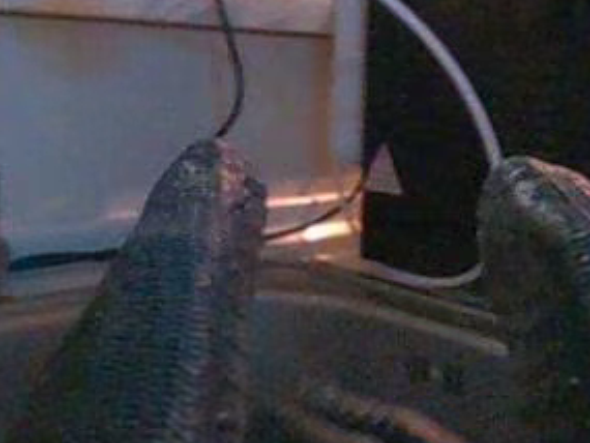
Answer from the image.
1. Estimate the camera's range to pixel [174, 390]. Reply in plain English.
Its depth is about 6.3 centimetres.
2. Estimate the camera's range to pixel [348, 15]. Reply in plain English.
Its depth is about 68.5 centimetres.
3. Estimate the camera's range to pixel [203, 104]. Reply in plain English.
Its depth is about 71.5 centimetres.
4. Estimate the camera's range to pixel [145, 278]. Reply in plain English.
Its depth is about 7.3 centimetres.
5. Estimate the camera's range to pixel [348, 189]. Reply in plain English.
Its depth is about 70.4 centimetres.
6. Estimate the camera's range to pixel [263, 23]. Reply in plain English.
Its depth is about 73.4 centimetres.
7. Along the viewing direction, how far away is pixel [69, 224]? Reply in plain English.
Close to 64.5 centimetres.
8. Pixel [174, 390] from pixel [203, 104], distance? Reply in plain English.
About 66.5 centimetres, straight-line.
